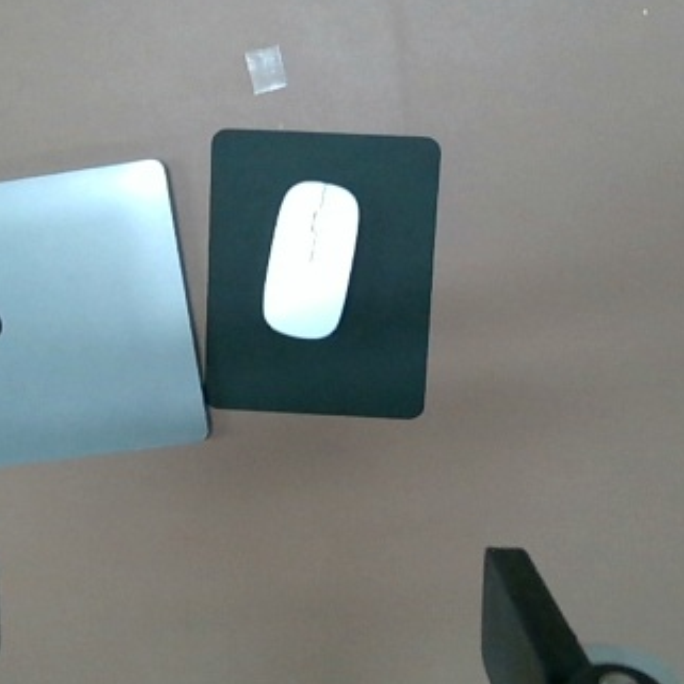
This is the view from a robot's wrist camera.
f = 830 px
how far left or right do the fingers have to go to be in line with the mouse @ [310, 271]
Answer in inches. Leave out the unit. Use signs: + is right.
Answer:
0.8
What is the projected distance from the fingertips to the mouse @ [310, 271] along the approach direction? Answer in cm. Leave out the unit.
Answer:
43.3
